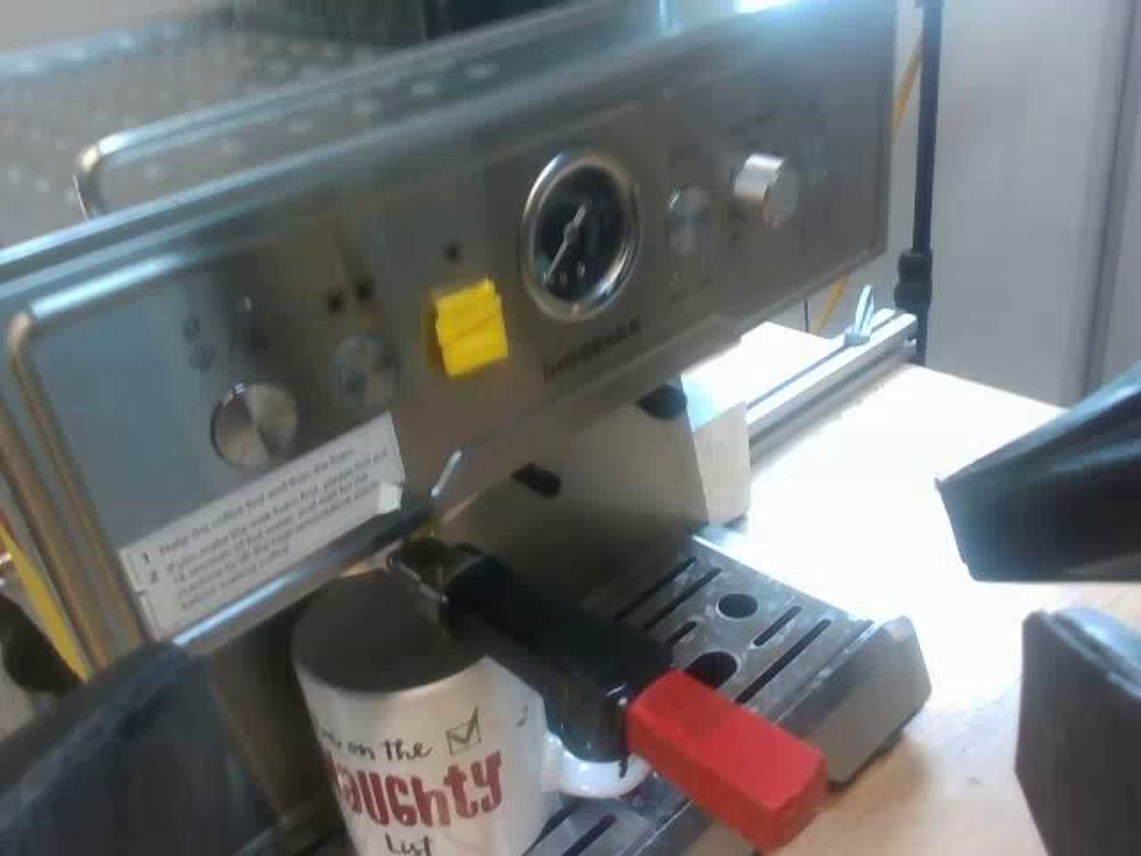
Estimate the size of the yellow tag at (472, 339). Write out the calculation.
True size ≈ 2.2 cm
Endpoints: (459, 287), (481, 370)
Size in the image = √((481 − 459)² + (370 − 287)²) = 86 px
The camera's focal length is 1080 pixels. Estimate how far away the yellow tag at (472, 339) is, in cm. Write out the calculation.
Depth = focal length × true size / size in the image = 1080 × 2.2 / 86 = 27.6 cm
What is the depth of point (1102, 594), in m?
0.567
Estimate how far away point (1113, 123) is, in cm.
117.9
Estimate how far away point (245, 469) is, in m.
0.240
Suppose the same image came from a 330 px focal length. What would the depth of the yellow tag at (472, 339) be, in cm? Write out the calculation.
Depth = focal length × true size / size in the image = 330 × 2.2 / 86 = 8.4 cm
